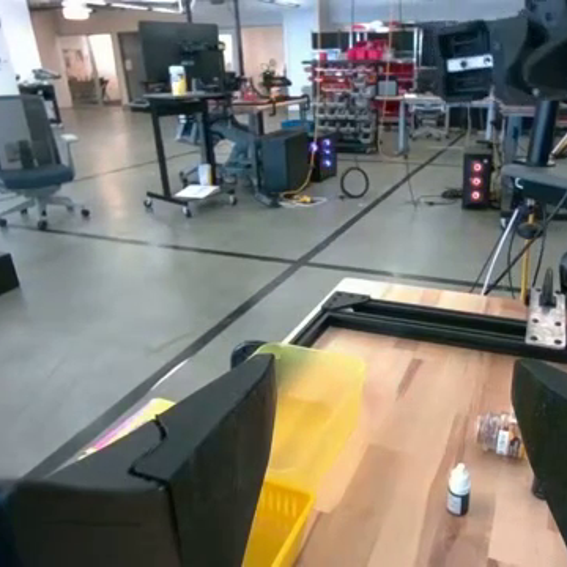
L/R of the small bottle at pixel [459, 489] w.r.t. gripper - right
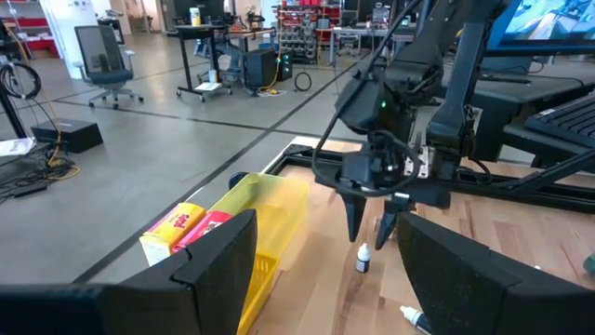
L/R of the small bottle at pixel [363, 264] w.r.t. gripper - right
